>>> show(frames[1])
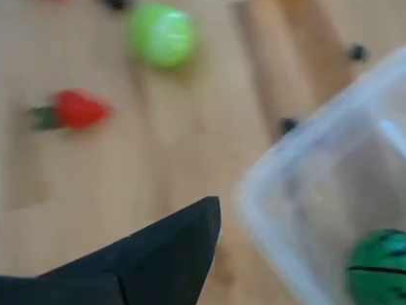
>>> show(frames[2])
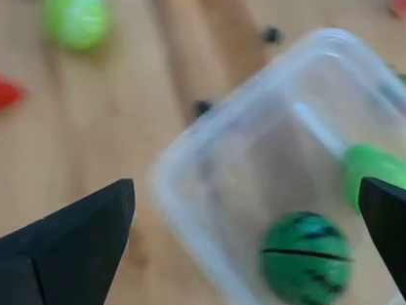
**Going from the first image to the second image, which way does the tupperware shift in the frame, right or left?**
left

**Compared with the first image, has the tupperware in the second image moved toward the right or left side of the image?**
left

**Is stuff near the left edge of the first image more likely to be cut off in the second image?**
yes

